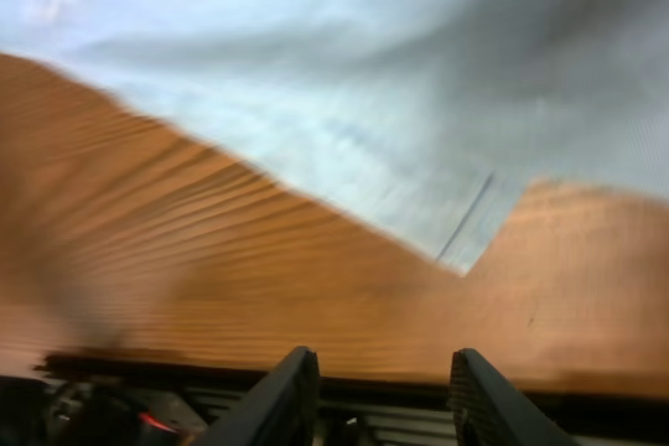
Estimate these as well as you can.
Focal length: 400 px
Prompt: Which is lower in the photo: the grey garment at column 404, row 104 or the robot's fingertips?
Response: the robot's fingertips

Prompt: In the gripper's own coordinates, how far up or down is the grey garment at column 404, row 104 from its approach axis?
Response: up: 1.9 inches

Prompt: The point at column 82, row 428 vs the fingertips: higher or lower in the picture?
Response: lower

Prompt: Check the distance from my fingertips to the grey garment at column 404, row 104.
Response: approx. 3.9 inches

